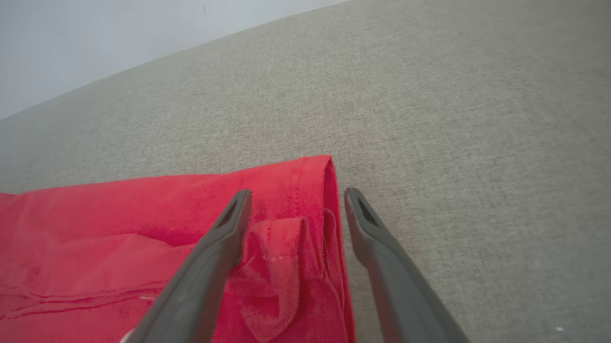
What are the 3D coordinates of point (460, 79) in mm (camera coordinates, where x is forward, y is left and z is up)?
(155, -105, 75)

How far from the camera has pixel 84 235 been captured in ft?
0.507

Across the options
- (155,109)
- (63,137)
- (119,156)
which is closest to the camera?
(119,156)

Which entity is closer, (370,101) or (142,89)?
(370,101)

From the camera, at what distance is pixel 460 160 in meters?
0.126

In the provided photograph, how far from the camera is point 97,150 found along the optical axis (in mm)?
207

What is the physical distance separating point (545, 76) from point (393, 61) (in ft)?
0.325

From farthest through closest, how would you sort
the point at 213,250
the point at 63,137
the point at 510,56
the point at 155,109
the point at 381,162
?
the point at 63,137, the point at 155,109, the point at 510,56, the point at 381,162, the point at 213,250

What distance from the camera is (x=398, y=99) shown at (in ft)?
0.513

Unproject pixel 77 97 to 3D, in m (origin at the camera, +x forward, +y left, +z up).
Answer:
(0.308, 0.320, 0.127)

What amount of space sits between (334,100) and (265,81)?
2.84 inches

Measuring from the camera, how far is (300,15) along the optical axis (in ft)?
0.936

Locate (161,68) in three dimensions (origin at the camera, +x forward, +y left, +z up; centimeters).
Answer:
(28.4, 18.2, 15.2)

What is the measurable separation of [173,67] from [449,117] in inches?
11.77

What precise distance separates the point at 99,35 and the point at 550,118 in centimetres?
68.4

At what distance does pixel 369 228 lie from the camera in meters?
0.084

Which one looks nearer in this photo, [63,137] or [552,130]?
[552,130]

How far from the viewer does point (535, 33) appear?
6.68 inches

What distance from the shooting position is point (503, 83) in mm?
146

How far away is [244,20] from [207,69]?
0.885 feet

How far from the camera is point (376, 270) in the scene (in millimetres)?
72

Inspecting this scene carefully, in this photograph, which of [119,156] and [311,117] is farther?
[119,156]

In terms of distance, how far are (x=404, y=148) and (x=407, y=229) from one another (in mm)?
49
